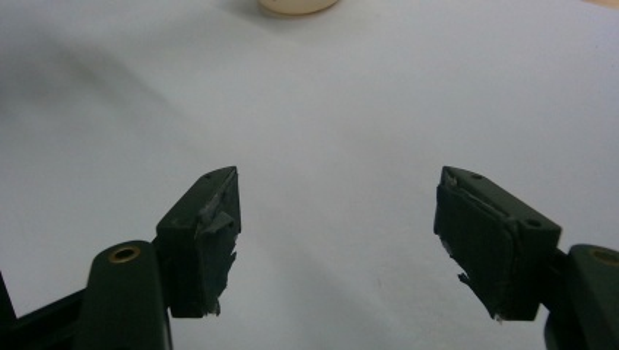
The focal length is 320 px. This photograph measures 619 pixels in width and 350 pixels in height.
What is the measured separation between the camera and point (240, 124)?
242mm

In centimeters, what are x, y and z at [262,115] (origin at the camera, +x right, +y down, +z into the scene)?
(-3.6, -4.6, 24.6)

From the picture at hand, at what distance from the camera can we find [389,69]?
26.8cm

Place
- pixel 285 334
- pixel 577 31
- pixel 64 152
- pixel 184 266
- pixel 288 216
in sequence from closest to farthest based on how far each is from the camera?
1. pixel 184 266
2. pixel 285 334
3. pixel 288 216
4. pixel 64 152
5. pixel 577 31

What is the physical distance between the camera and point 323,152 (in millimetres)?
221

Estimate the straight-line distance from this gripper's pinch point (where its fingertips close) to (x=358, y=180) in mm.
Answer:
96

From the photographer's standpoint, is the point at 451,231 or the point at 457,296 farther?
the point at 457,296

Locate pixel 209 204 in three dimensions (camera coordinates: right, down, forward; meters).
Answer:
(-0.025, 0.008, 0.080)

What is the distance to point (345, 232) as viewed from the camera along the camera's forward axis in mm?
185

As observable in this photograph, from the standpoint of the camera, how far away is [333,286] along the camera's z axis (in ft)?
0.551

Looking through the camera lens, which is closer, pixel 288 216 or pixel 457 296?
pixel 457 296

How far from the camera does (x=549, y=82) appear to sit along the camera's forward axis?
244 millimetres

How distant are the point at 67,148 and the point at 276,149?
0.162 meters

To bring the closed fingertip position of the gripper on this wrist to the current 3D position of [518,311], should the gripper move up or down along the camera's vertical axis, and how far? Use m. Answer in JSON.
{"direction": "down", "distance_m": 0.024}

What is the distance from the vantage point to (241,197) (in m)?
0.205

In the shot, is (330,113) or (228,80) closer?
(330,113)

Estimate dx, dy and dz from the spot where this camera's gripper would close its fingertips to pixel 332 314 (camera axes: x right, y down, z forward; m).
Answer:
(0.003, 0.064, 0.048)

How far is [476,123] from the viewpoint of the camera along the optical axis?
0.226 m

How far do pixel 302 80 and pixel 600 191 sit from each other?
0.706ft

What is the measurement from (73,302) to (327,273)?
127 millimetres

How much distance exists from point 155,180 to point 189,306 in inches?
6.57

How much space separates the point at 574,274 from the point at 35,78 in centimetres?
40.2

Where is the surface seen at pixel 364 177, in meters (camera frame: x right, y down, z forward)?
(0.036, 0.002, 0.207)

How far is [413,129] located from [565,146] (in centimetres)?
9.8

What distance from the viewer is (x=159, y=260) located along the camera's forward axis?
0.070 m

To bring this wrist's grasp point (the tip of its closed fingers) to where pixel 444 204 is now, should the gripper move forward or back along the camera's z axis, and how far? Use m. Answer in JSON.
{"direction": "back", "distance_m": 0.019}

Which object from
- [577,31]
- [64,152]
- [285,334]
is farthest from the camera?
[577,31]
